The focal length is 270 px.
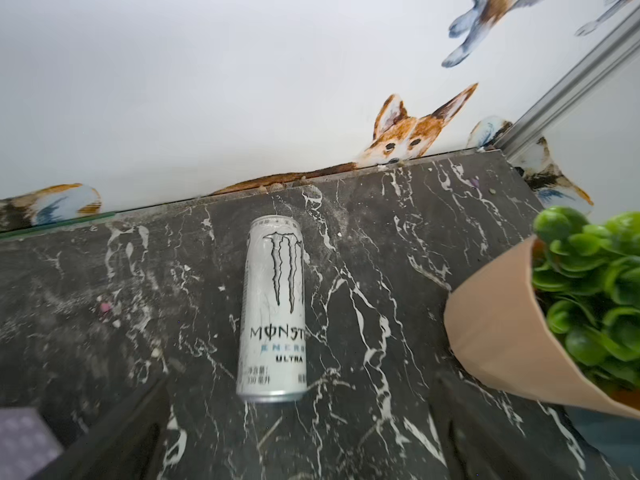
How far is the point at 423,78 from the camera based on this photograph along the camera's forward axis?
300 millimetres

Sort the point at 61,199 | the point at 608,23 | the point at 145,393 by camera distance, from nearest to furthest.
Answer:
the point at 145,393
the point at 61,199
the point at 608,23

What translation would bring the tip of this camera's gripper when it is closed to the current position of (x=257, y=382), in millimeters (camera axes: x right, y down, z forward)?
(-41, 50, 103)

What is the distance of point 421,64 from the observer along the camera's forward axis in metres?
0.281

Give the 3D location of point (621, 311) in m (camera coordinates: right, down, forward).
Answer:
(0.205, 0.046, 0.197)

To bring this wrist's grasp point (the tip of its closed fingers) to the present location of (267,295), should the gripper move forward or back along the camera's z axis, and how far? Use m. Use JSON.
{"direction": "forward", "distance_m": 0.129}

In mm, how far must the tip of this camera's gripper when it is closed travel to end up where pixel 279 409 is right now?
175

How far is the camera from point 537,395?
0.240 m

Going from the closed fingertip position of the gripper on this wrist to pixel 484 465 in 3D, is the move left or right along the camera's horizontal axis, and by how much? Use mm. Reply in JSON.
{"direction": "right", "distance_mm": 52}

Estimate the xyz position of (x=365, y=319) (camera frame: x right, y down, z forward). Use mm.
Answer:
(48, 79, 295)

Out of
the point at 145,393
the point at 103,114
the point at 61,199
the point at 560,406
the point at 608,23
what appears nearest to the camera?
the point at 145,393

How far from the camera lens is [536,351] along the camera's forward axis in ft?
0.695

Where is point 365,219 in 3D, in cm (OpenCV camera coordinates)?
(5.7, -2.6, 35.0)

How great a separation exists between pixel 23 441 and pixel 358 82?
36.3cm

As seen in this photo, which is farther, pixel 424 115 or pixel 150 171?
pixel 424 115

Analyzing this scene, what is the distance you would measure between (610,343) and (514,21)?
28.6cm

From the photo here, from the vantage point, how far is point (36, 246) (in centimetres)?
23.9

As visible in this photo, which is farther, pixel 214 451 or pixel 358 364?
pixel 358 364

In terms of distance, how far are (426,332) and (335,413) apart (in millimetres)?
130

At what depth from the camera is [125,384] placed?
0.711 ft

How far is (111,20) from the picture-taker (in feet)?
0.509

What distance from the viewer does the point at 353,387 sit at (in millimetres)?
264

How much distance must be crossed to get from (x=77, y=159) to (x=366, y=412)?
0.340m

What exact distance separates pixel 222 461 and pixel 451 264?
31.4 centimetres

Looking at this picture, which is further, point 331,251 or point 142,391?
point 331,251

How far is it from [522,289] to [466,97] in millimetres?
255

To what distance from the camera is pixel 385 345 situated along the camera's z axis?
28.9cm
